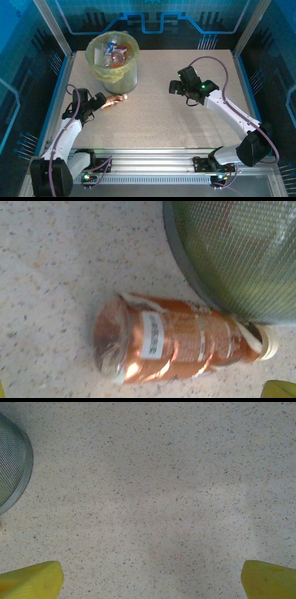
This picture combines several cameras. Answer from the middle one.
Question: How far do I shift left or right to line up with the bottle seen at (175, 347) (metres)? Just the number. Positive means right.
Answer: +0.026

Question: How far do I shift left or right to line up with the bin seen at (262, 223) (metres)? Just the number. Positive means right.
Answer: +0.081

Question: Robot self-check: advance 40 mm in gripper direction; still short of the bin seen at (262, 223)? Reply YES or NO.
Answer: YES.

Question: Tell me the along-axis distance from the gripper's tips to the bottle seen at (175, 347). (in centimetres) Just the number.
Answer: 6.0

